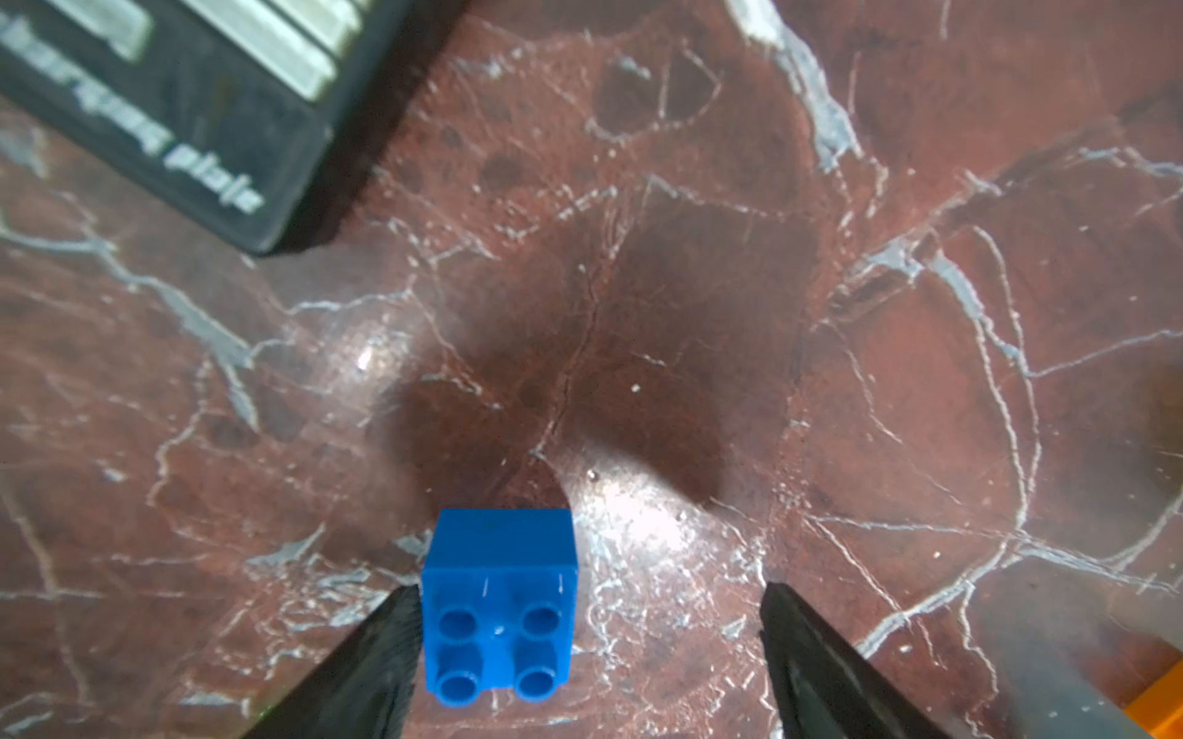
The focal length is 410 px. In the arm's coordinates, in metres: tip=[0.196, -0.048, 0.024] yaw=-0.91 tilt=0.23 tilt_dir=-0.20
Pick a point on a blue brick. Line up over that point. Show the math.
Blue brick: at (503, 565)
Going straight down, the gripper lands at: (580, 556)
Error right in the picture ≈ -0.018 m
Error up in the picture ≈ 0.016 m (measured parallel to the ground, though from here the point appears below the landing spot)
Picture right, in the arm's axes = (cos(yaw), sin(yaw)) = (cos(-0.91), sin(-0.91)) = (0.614, -0.790)
Picture up, in the arm's axes = (-sin(yaw), cos(yaw)) = (0.790, 0.614)
Move = error right × picture right + error up × picture up = -0.018 × (0.614, -0.790) + 0.016 × (0.790, 0.614) = (0.002, 0.024) m
Target = tip + move = (0.196, -0.048) + (0.002, 0.024) = (0.198, -0.024) m
Distance to move = √(0.002² + 0.024²) = 0.024 m
Lined up before moving (within 0.02 m)? 0.024 ≥ 0.02, so no
